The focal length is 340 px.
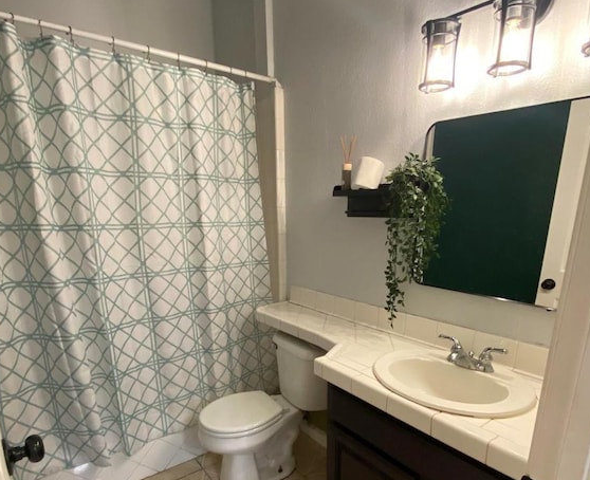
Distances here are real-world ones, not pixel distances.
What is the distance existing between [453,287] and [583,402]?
852 mm

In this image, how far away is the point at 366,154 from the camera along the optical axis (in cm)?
154

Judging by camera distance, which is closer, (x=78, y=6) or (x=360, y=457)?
(x=360, y=457)

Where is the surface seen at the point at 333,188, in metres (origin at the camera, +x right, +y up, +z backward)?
(0.19, 0.25, -1.67)

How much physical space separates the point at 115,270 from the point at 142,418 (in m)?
0.77

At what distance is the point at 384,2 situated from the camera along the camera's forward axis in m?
1.39

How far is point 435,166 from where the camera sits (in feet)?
4.17

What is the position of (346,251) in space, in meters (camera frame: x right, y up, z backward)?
(0.26, -0.05, -1.68)

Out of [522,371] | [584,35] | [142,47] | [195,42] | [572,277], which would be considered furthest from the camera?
[195,42]

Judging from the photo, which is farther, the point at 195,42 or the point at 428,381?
the point at 195,42

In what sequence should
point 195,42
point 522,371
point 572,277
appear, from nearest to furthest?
point 572,277
point 522,371
point 195,42

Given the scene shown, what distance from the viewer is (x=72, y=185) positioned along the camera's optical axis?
1.46m

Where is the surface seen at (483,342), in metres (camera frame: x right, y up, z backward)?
(0.67, -0.36, -1.19)

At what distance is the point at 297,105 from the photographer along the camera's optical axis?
6.11 feet

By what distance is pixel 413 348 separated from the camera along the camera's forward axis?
132cm

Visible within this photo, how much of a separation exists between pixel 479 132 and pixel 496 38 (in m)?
0.28

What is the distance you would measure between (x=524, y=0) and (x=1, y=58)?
1807 mm

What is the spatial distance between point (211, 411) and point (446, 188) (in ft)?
4.81

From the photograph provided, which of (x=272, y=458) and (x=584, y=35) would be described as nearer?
(x=584, y=35)

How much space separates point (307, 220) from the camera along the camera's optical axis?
1.89 meters

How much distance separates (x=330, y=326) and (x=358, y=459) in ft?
1.91

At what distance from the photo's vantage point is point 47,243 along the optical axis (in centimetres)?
142

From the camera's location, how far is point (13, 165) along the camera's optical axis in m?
1.39
